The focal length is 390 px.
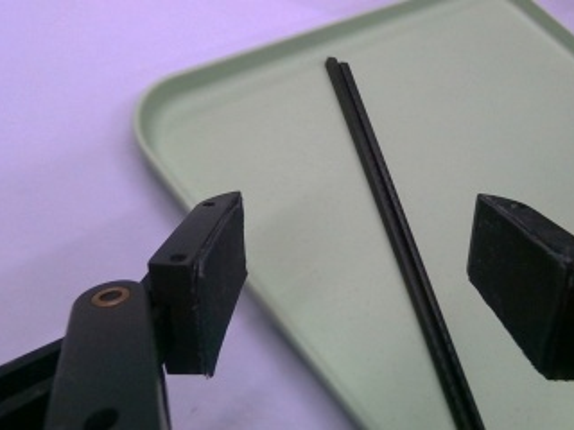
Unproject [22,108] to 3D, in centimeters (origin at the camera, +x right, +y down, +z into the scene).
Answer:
(-11.5, -4.7, 18.0)

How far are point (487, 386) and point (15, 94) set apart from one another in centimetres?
24.4

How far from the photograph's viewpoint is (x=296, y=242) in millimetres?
174

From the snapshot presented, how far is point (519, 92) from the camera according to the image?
28.3 centimetres

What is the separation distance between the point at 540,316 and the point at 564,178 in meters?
0.23

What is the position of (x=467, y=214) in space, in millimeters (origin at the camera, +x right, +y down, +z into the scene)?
(100, 0, 208)

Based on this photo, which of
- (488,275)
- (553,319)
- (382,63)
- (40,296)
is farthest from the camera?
(382,63)

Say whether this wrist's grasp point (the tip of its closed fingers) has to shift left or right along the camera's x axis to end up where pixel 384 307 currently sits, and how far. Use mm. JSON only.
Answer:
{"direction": "right", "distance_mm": 24}

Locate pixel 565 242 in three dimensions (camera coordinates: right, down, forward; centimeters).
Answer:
(5.6, 0.6, 7.3)

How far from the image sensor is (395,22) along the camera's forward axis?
0.922 feet

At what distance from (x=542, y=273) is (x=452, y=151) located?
17.3cm

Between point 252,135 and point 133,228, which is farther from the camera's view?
point 252,135

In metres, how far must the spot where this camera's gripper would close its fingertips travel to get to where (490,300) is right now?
0.04

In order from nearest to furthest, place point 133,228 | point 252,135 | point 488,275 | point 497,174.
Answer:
point 488,275
point 133,228
point 252,135
point 497,174

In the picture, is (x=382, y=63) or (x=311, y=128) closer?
(x=311, y=128)

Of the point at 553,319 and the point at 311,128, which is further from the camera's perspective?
the point at 311,128

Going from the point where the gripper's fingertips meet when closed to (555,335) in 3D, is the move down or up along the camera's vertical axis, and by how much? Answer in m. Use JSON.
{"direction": "down", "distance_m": 0.021}

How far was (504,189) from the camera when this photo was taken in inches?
8.93

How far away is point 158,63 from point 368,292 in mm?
160

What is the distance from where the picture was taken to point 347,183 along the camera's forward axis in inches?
7.79

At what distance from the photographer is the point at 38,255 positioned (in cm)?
15.1

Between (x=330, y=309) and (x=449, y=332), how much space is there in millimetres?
57

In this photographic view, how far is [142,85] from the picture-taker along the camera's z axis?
0.664 feet

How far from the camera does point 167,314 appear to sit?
0.07 metres

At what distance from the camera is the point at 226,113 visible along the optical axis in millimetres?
200

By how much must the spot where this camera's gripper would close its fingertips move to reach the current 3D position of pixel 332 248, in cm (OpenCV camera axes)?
(0.2, 1.3, 6.7)

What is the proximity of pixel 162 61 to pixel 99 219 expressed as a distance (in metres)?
0.10
